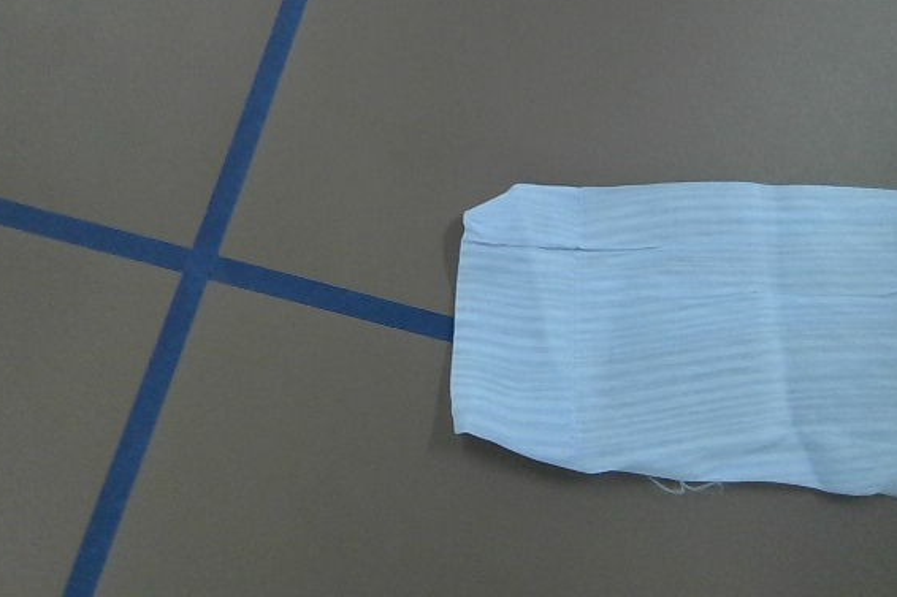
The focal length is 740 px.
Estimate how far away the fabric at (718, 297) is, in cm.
30.3
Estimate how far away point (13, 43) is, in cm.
29.8
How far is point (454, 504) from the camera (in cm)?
27.4
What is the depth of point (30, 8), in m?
0.303
